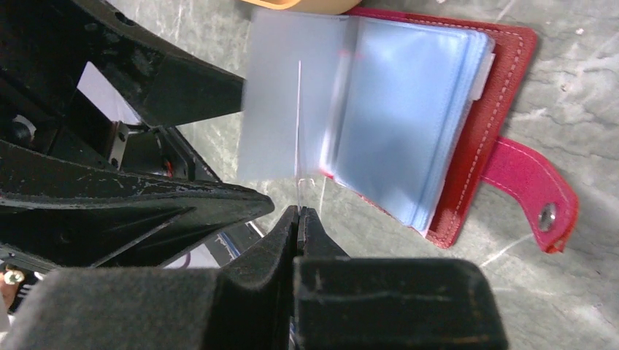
The range from the camera to the spot at column 414, row 246 is 179 millimetres.
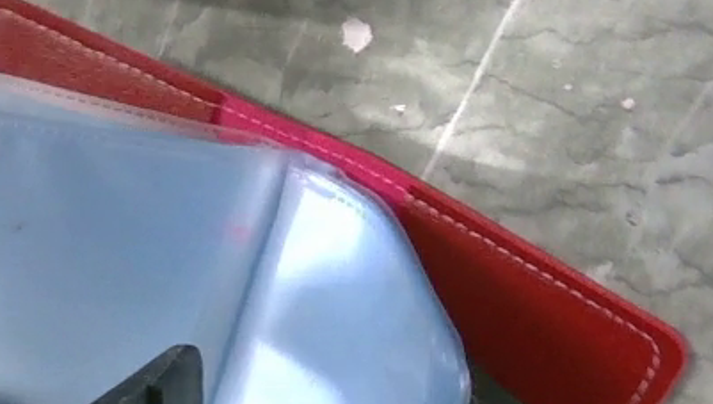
The range from the camera to the spot at column 176, row 79 is 187 millimetres.
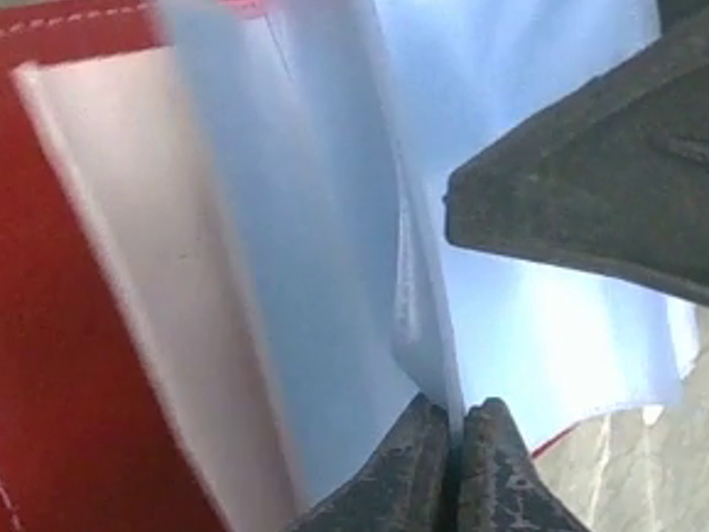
The range from the camera to the spot at column 312, row 474 is 169 millimetres.
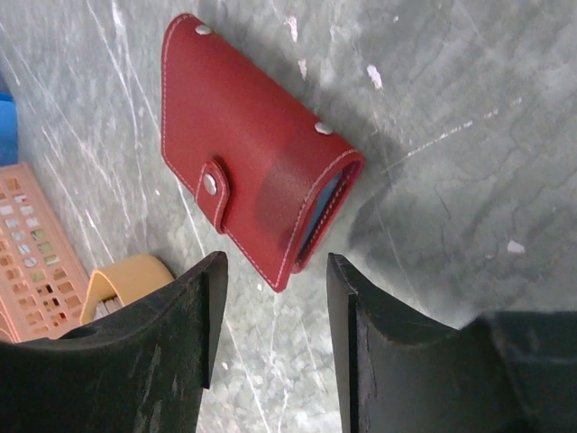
The range from the camera to the spot at column 253, row 337 is 237 millimetres.
